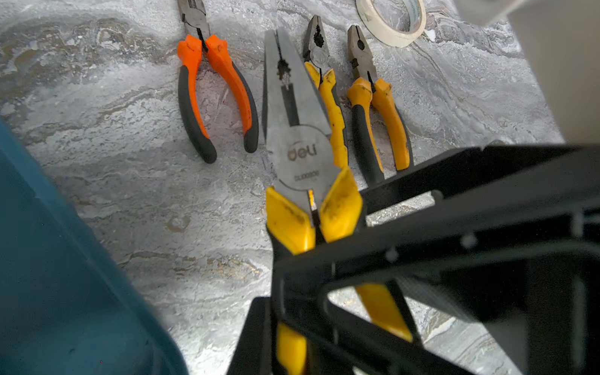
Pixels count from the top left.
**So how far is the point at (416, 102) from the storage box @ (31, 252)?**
roughly 35.4 cm

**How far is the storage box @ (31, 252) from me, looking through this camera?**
roughly 14.0 cm

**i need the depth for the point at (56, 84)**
roughly 15.6 cm

